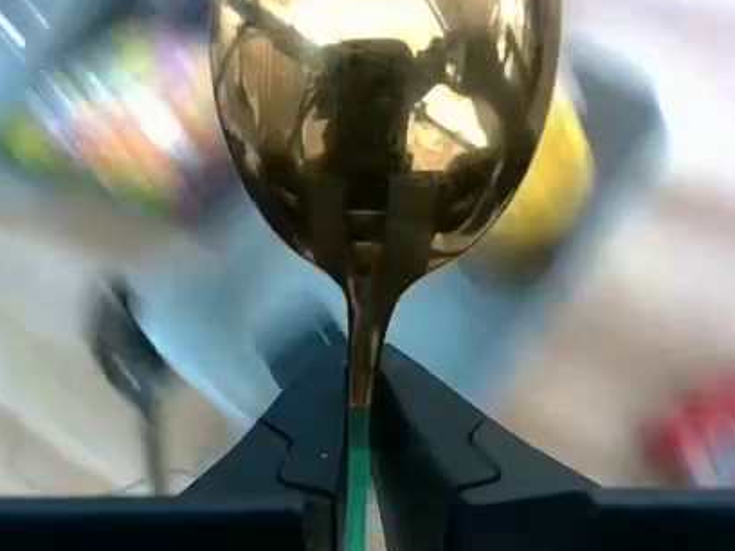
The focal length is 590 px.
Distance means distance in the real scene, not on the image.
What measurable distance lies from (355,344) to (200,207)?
18.7 cm

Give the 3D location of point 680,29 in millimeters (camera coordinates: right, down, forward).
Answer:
(160, -126, 316)

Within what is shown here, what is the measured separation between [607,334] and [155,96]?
0.807 feet

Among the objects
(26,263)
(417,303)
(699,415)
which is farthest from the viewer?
(26,263)

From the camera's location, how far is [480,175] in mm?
86

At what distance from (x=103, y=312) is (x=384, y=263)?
293mm

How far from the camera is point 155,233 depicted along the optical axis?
34.1 centimetres

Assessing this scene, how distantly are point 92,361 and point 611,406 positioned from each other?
0.276 metres

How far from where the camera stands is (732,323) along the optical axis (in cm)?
27.7

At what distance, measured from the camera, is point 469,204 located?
8.7 cm

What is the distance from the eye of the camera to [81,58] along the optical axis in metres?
0.317

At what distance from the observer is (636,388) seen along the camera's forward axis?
0.277 meters

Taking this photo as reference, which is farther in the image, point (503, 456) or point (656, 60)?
point (656, 60)

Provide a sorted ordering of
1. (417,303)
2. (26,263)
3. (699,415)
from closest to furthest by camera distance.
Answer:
(699,415)
(417,303)
(26,263)

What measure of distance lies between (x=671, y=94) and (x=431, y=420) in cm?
29.4

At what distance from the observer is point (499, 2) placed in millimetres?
81

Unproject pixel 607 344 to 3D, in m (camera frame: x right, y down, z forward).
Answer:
(0.111, 0.032, 0.284)

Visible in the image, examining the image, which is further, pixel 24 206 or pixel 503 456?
pixel 24 206

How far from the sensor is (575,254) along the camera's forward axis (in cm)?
29.6

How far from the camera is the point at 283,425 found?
0.239ft

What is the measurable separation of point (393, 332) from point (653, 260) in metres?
0.127

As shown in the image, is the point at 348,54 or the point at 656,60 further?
the point at 656,60

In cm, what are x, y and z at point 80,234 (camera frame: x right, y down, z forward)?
(-18.0, -2.5, 35.0)
